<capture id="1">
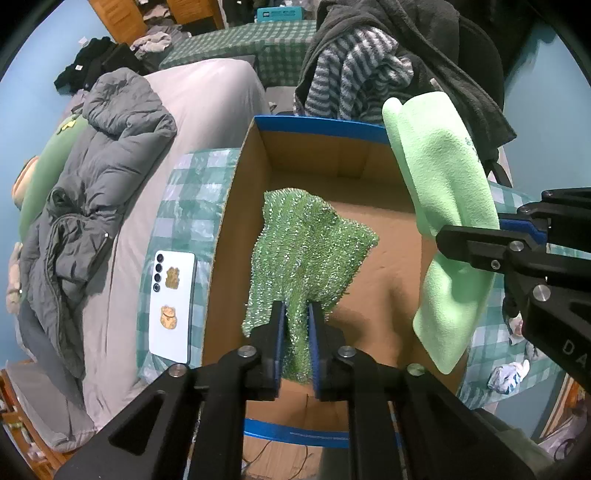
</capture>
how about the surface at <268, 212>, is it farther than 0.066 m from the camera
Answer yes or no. yes
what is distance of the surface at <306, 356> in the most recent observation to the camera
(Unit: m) 0.118
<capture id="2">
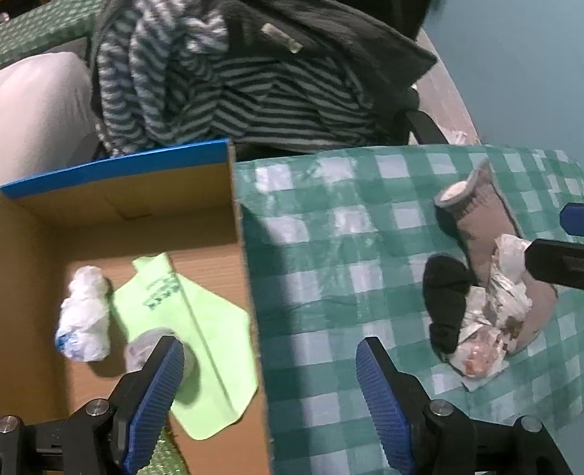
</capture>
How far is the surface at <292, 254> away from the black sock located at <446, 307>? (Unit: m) 0.159
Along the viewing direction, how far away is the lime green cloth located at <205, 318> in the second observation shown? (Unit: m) 0.295
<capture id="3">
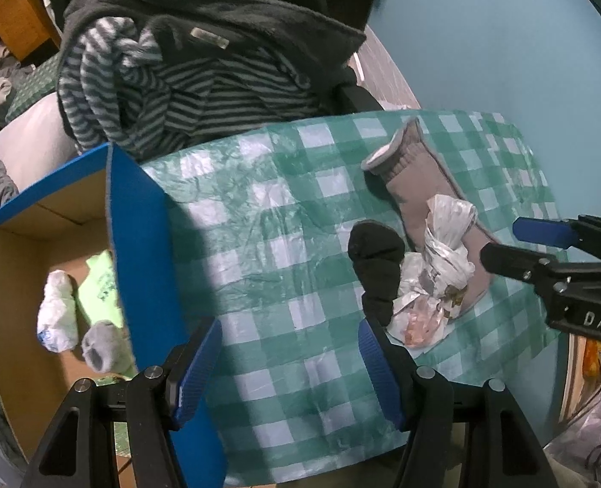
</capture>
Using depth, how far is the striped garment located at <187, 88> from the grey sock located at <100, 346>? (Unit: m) 0.410
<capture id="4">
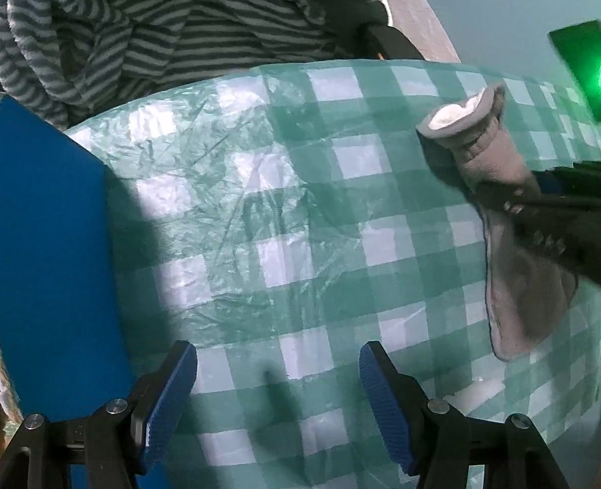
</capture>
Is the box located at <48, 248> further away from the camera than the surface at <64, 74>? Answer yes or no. no
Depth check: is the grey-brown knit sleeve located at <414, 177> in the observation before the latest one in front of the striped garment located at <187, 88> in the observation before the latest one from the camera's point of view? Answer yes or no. yes
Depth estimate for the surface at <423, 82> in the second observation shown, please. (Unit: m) 1.008
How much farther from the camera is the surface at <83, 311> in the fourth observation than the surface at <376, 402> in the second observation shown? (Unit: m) 0.037
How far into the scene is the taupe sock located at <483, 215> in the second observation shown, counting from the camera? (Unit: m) 0.299
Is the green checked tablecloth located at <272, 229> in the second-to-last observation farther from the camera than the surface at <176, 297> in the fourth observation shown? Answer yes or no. yes
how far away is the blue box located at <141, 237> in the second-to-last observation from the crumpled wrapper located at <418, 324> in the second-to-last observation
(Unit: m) 0.249
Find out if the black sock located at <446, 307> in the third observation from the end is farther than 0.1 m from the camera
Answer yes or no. yes
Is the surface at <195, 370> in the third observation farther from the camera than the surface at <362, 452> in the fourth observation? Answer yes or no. no
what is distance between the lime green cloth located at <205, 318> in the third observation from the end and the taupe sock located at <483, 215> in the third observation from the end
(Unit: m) 0.295
